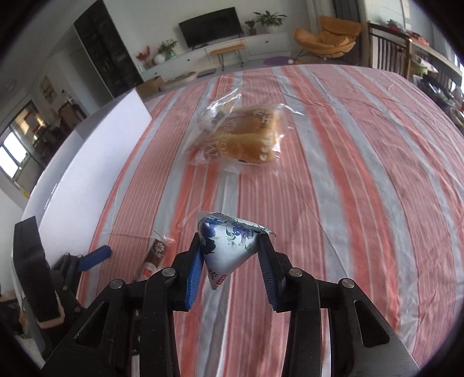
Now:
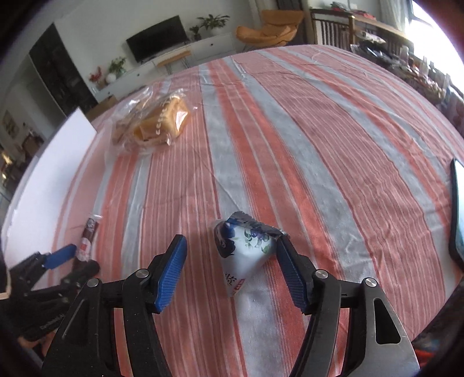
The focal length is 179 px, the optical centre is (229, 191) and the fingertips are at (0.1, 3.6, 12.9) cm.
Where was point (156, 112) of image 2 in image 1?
[254, 128]
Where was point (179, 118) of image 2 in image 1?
[280, 141]
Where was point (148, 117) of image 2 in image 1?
[243, 130]
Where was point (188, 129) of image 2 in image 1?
[284, 154]
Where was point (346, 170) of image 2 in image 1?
[421, 240]
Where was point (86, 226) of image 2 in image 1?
[153, 250]
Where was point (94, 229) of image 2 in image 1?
[163, 254]
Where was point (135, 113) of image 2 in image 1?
[222, 119]
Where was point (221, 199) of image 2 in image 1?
[328, 254]
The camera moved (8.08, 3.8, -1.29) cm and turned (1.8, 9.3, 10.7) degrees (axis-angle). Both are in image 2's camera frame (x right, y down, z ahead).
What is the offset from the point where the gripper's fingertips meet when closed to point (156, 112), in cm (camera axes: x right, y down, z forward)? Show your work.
In image 1: (254, 128)
Lens distortion: too large to triangulate
Estimated depth ≈ 20.4 cm
Right of the camera ≈ -9.6 cm
Down from the camera ≈ -10.4 cm
Offset = (right, down, depth) - fingertips = (-9.6, -10.4, 20.4) - (0.1, 3.6, 12.9) = (-9.7, -14.0, 7.5) cm
Would the fingertips close on that exact spot? no
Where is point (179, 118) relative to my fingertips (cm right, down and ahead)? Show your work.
In image 1: (280, 141)
Lens distortion: too large to triangulate
Estimated depth ≈ 21.8 cm
Right of the camera ≈ -6.6 cm
Down from the camera ≈ -9.8 cm
Offset = (right, down, depth) - fingertips = (-6.6, -9.8, 21.8) - (0.1, 3.6, 12.9) = (-6.7, -13.4, 8.9) cm
Would the fingertips close on that exact spot? no
